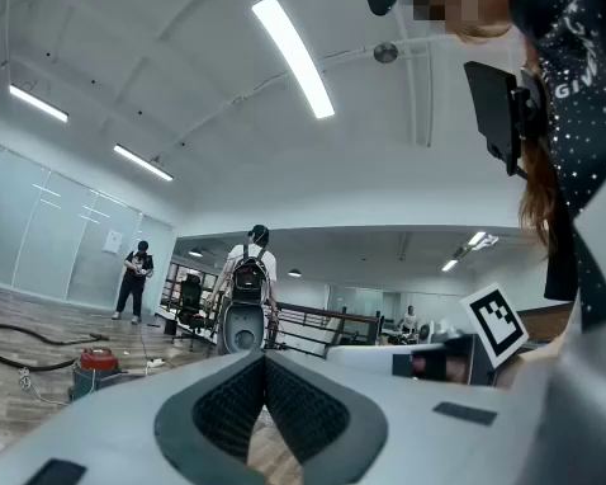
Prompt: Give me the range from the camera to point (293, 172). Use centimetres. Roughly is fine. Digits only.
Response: 349

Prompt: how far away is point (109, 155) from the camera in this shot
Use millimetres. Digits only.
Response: 2714

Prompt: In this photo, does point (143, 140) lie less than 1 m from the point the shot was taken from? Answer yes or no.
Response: No

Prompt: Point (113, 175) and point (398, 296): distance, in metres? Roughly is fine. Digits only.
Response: 9.18

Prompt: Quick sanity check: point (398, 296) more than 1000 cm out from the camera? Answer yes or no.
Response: No

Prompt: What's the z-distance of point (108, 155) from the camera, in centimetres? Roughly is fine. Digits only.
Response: 269

